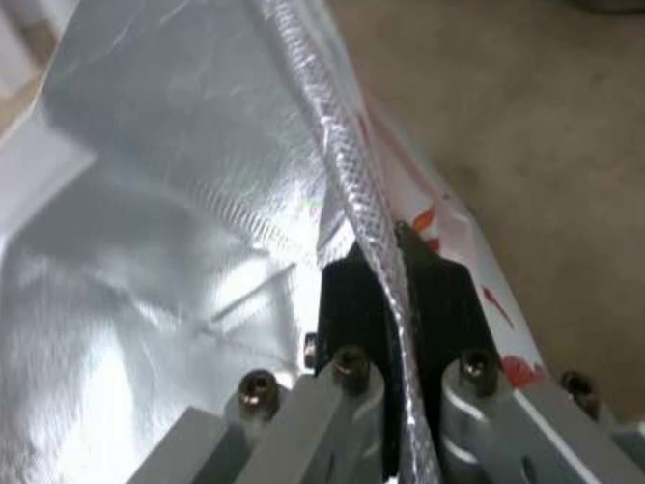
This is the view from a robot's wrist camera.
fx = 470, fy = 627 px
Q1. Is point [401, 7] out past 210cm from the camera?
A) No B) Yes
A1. A) No

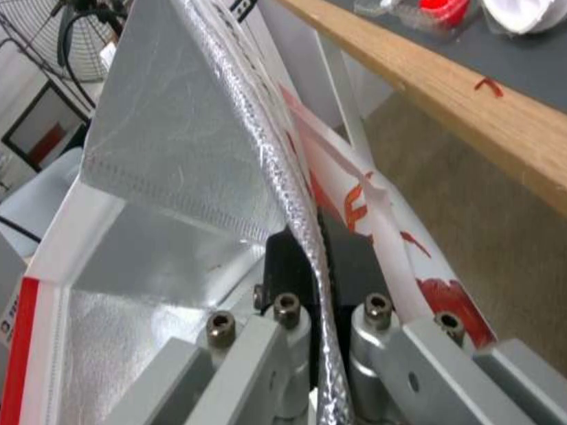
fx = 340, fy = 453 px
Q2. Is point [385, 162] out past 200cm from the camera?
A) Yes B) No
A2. B) No

